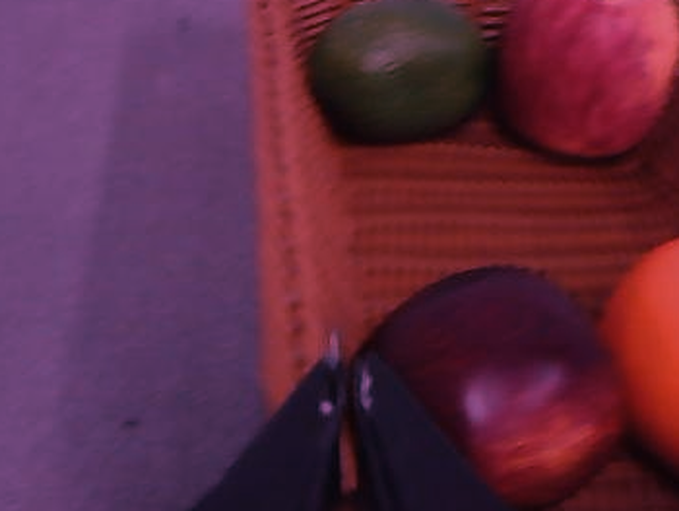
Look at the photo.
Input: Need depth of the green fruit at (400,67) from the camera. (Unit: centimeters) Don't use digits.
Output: Thirty-three centimetres
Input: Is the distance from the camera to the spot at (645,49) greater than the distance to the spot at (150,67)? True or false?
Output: False
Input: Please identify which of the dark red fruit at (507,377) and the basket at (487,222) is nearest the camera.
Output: The dark red fruit
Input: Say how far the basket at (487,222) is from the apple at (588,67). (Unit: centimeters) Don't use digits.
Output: Seven centimetres
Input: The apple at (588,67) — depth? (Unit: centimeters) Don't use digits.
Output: Thirty-three centimetres
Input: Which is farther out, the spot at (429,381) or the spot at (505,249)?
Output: The spot at (505,249)
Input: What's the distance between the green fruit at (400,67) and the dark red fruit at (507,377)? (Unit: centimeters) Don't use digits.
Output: Sixteen centimetres
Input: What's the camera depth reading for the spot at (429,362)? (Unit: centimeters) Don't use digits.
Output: Twenty-one centimetres
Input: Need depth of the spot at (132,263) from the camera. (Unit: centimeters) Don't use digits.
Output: Thirty-two centimetres
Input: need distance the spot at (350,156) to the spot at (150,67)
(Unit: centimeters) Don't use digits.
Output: Twelve centimetres
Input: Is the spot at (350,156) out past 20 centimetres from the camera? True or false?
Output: True
